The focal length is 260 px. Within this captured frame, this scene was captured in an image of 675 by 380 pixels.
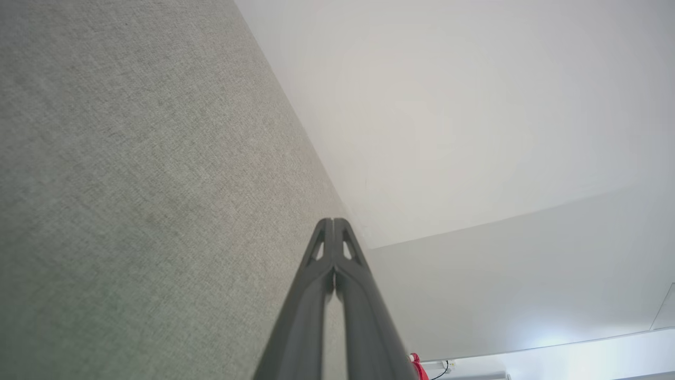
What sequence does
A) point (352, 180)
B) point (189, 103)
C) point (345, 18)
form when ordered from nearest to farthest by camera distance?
point (189, 103) → point (345, 18) → point (352, 180)

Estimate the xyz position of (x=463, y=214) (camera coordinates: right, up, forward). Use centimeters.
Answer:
(34.1, -9.5, 69.6)

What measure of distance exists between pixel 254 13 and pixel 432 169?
51.7 centimetres

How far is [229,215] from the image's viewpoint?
193mm

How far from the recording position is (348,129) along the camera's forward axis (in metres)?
0.614

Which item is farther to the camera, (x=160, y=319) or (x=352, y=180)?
(x=352, y=180)

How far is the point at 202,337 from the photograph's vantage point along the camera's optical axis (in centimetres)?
15.0

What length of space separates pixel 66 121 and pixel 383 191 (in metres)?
0.637

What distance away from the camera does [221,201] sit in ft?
0.626

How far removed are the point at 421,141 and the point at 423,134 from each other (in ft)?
0.063

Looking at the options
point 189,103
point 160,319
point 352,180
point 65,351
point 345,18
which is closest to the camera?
point 65,351

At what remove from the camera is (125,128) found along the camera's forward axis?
14.3cm

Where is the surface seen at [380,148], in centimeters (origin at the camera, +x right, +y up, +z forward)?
(10.5, 7.7, 63.0)

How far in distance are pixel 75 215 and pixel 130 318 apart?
2.16 inches

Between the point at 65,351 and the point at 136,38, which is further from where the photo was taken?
the point at 136,38

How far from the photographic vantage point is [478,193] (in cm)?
65.0

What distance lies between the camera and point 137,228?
134 mm

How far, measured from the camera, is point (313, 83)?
1.855 ft

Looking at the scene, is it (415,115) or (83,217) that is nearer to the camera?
(83,217)

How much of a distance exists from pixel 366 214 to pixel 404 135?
26.4 cm

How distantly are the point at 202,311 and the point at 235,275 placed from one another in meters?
0.032

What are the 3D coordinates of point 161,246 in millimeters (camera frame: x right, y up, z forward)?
(-99, -38, 143)

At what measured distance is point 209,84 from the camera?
22.0 centimetres
